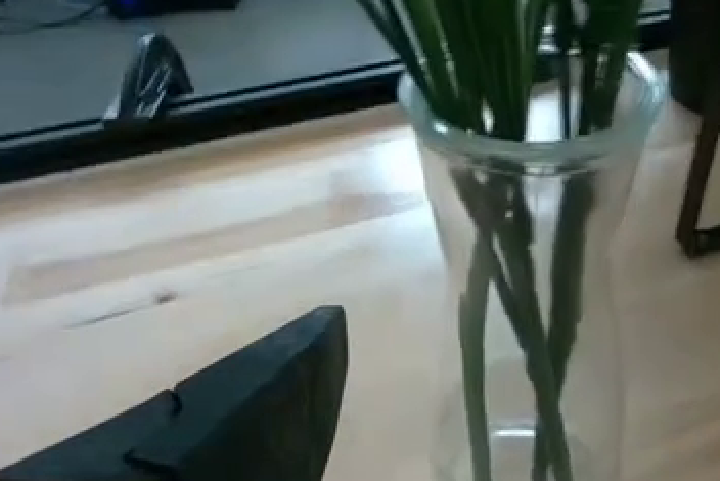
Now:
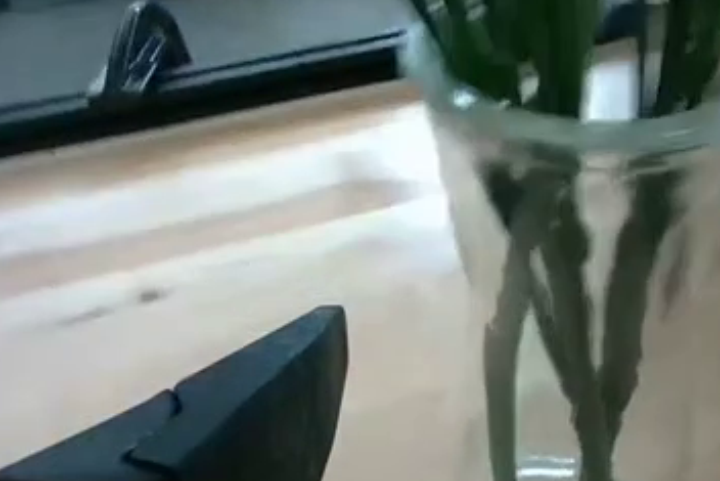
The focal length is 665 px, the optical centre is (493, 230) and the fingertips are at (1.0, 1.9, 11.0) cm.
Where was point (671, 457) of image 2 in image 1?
[608, 409]
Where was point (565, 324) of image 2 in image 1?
[518, 290]
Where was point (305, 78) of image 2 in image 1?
[298, 105]
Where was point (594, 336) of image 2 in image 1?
[543, 302]
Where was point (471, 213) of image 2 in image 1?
[448, 212]
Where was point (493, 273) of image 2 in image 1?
[465, 254]
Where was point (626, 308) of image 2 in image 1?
[562, 277]
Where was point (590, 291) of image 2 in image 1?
[537, 266]
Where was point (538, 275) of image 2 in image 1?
[497, 253]
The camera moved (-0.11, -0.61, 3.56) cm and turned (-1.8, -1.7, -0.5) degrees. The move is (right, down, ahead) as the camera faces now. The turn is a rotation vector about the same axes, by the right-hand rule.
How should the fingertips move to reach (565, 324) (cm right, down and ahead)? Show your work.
Match in image 1: (518, 290)
Lens distortion: small
With the camera's turn undone = (518, 290) rotated by (1.8, 1.7, 0.5) degrees = (537, 269)
Shift in y = 269 - 324 = -55 px
Pixels from centre = 269 - 230 = 39 px
Depth = (focal length * move down - pixels from centre * move ahead) / shift = (665 * (-0.61) - 39 * 3.56) / (-55) = (-405.65 - 138.84) / (-55) = -544.49 / (-55) = 9.9 cm
Right of the camera = (x - centre x) * depth / focal length = (565 - 493) * 9.9 / 665 = 1.1 cm
Down from the camera = (y - centre y) * depth / focal length = (324 - 230) * 9.9 / 665 = 1.4 cm
Offset = (right, down, depth) - fingertips = (1.1, 1.4, 9.9) - (1.0, 1.9, 11.0) = (0.1, -0.5, -1.1) cm
Would the fingertips close on that exact spot? yes
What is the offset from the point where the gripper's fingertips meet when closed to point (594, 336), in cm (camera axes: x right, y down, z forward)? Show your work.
Match in image 1: (543, 302)
Lens distortion: small
With the camera's turn undone = (543, 302) rotated by (1.8, 1.7, 0.5) degrees = (562, 282)
Shift in y = 282 - 336 = -54 px
Pixels from centre = 282 - 230 = 52 px
Depth = (focal length * move down - pixels from centre * move ahead) / shift = (665 * (-0.61) - 52 * 3.56) / (-54) = (-405.65 - 185.12) / (-54) = -590.77 / (-54) = 10.9 cm
Right of the camera = (x - centre x) * depth / focal length = (594 - 493) * 10.9 / 665 = 1.7 cm
Down from the camera = (y - centre y) * depth / focal length = (336 - 230) * 10.9 / 665 = 1.7 cm
Offset = (right, down, depth) - fingertips = (1.7, 1.7, 10.9) - (1.0, 1.9, 11.0) = (0.7, -0.2, -0.1) cm
Would the fingertips close on that exact spot? yes
